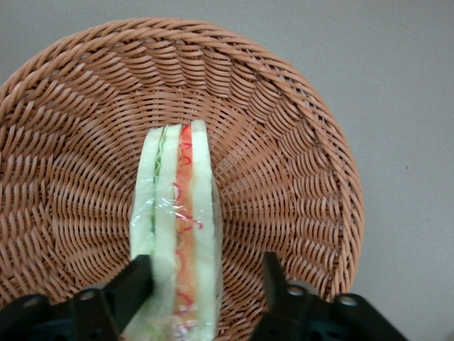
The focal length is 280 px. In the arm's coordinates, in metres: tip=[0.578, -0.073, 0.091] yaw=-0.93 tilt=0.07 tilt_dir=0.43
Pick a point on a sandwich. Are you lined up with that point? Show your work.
Sandwich: at (178, 235)
Where the gripper would land: (208, 262)
Gap right in the picture ≈ -0.017 m
Gap up in the picture ≈ 0.018 m
Picture right, in the arm's axes = (cos(yaw), sin(yaw)) = (cos(-0.93), sin(-0.93)) = (0.598, -0.802)
Picture up, in the arm's axes = (-sin(yaw), cos(yaw)) = (0.802, 0.598)
Move = gap right * picture right + gap up * picture up = -0.017 * (0.598, -0.802) + 0.018 * (0.802, 0.598) = (0.004, 0.024) m
Goal = tip + move = (0.578, -0.073) + (0.004, 0.024) = (0.582, -0.049) m
Length of the move = sqrt(0.004^2 + 0.024^2) = 0.024 m
Lined up (within 0.02 m)? 0.024 >= 0.02, so no
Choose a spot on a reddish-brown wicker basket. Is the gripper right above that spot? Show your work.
Reddish-brown wicker basket: at (64, 141)
Where the gripper would land: (208, 262)
Gap right in the picture ≈ -0.123 m
Gap up in the picture ≈ 0.074 m
Picture right, in the arm's axes = (cos(yaw), sin(yaw)) = (cos(-0.93), sin(-0.93)) = (0.598, -0.802)
Picture up, in the arm's axes = (-sin(yaw), cos(yaw)) = (0.802, 0.598)
Move = gap right * picture right + gap up * picture up = -0.123 * (0.598, -0.802) + 0.074 * (0.802, 0.598) = (-0.014, 0.143) m
Goal = tip + move = (0.578, -0.073) + (-0.014, 0.143) = (0.564, 0.070) m
Length of the move = sqrt((-0.014)^2 + 0.143^2) = 0.144 m
Lined up (within 0.02 m)? 0.144 >= 0.02, so no
